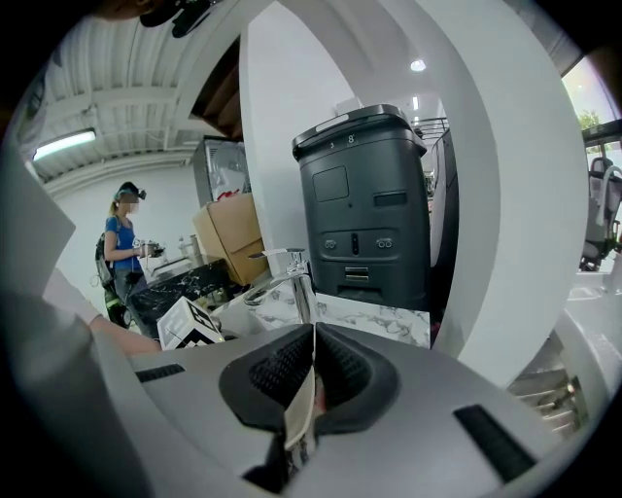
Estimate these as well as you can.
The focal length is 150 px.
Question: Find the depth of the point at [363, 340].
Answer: 7.9cm

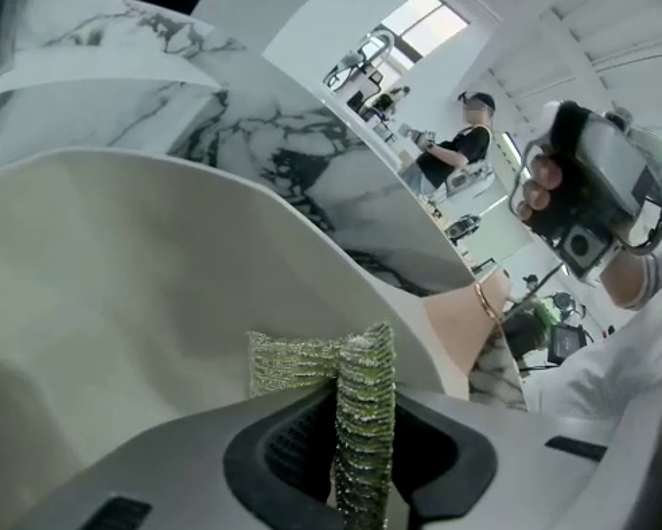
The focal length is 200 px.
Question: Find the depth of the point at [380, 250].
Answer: 19.0cm

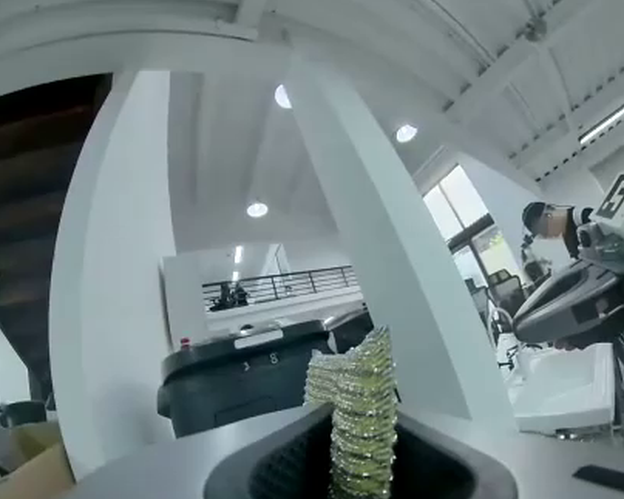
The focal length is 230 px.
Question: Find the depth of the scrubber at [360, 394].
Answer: 7.5cm

